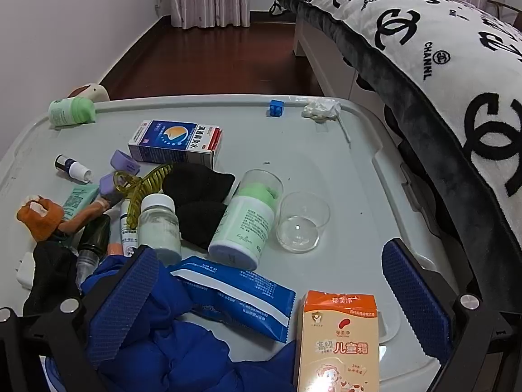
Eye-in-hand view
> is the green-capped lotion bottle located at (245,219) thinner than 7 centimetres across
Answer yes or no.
Yes.
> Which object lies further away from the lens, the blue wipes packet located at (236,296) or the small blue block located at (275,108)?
Of the two, the blue wipes packet located at (236,296) and the small blue block located at (275,108), the farther is the small blue block.
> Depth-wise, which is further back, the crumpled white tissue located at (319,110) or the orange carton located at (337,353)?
Given the crumpled white tissue located at (319,110) and the orange carton located at (337,353), the farther one from the lens is the crumpled white tissue.
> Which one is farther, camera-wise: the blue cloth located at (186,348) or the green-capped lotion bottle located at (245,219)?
Of the blue cloth located at (186,348) and the green-capped lotion bottle located at (245,219), the more distant from the viewpoint is the green-capped lotion bottle.
